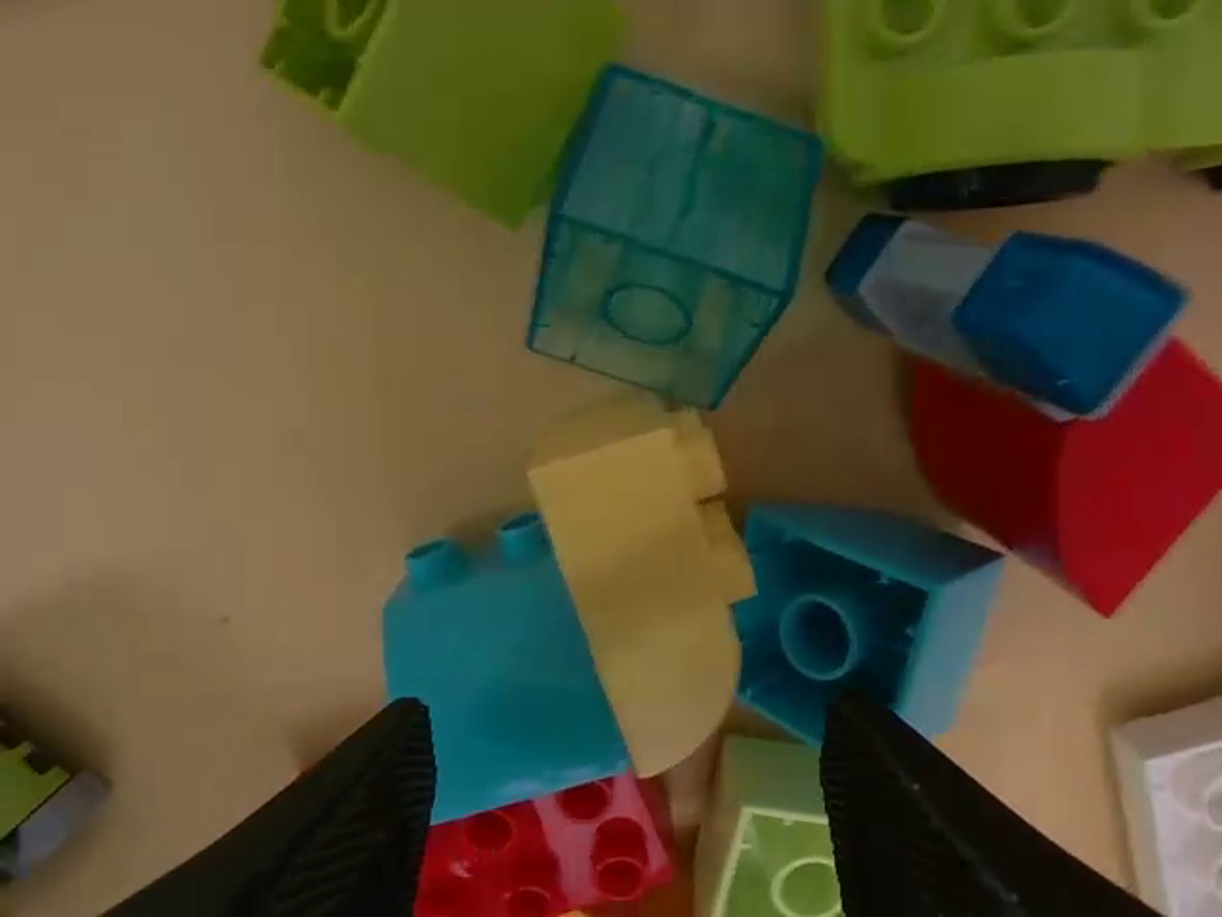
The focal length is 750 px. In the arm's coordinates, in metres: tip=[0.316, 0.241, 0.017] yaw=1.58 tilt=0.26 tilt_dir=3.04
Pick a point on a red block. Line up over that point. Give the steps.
Red block: at (537, 849)
Spot straight below the gripper: (628, 698)
Error right in the image ≈ -0.014 m
Error up in the image ≈ -0.032 m
Image right, in the arm's axes = (cos(yaw), sin(yaw)) = (cos(1.58), sin(1.58)) = (-0.009, 1.000)
Image up, in the arm's axes = (-sin(yaw), cos(yaw)) = (-1.000, -0.009)
Move = error right · image right + error up · image up = -0.014 · (-0.009, 1.000) + (-0.032) · (-1.000, -0.009) = (0.032, -0.014) m
New position = tip + move = (0.316, 0.241) + (0.032, -0.014) = (0.348, 0.227) m
Length of the move = √(0.032² + (-0.014)²) = 0.035 m
Lined up to begin with (within 0.02 m)? 0.035 ≥ 0.02, so no
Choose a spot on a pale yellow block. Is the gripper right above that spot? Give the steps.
Pale yellow block: at (644, 583)
Spot straight below the gripper: (628, 698)
Error right in the image ≈ 0.002 m
Error up in the image ≈ 0.017 m
Image right, in the arm's axes = (cos(yaw), sin(yaw)) = (cos(1.58), sin(1.58)) = (-0.009, 1.000)
Image up, in the arm's axes = (-sin(yaw), cos(yaw)) = (-1.000, -0.009)
Move = error right · image right + error up · image up = 0.002 · (-0.009, 1.000) + 0.017 · (-1.000, -0.009) = (-0.017, 0.002) m
New position = tip + move = (0.316, 0.241) + (-0.017, 0.002) = (0.299, 0.243) m
Length of the move = √((-0.017)² + 0.002²) = 0.017 m
Lined up (within 0.02 m)? 0.017 < 0.02, so yes
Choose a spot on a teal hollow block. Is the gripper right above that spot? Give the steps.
Teal hollow block: at (860, 612)
Spot straight below the gripper: (628, 698)
Error right in the image ≈ 0.036 m
Error up in the image ≈ 0.009 m
Image right, in the arm's axes = (cos(yaw), sin(yaw)) = (cos(1.58), sin(1.58)) = (-0.009, 1.000)
Image up, in the arm's axes = (-sin(yaw), cos(yaw)) = (-1.000, -0.009)
Move = error right · image right + error up · image up = 0.036 · (-0.009, 1.000) + 0.009 · (-1.000, -0.009) = (-0.009, 0.036) m
New position = tip + move = (0.316, 0.241) + (-0.009, 0.036) = (0.307, 0.277) m
Length of the move = √((-0.009)² + 0.036²) = 0.037 m
Lined up (within 0.02 m)? 0.037 ≥ 0.02, so no
